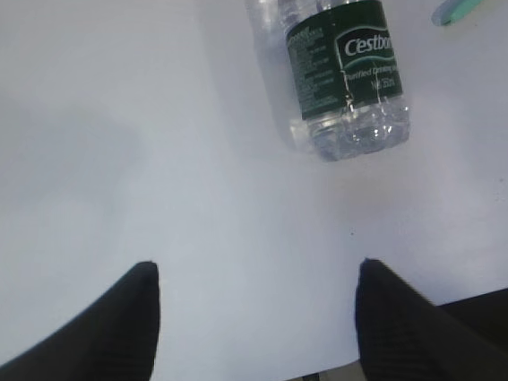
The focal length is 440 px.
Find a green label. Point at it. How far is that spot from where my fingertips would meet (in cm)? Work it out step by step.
Where the fingertips would meet: pixel (257, 292), depth ~ 12.0 cm
Green label: pixel (341, 54), depth ~ 24.2 cm
Ahead = object depth - fingertip depth = 24.2 - 12.0 = 12.2 cm
Right of the fingertips ~ 4.8 cm
Down from the fingertips ~ -9.8 cm
Distance = sqrt(ahead**2 + right**2 + down**2) = sqrt(12.2**2 + 4.8**2 + (-9.8)**2) = 16.4 cm
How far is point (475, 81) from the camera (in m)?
0.298
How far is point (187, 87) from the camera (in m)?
0.300
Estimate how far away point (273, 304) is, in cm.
31.0
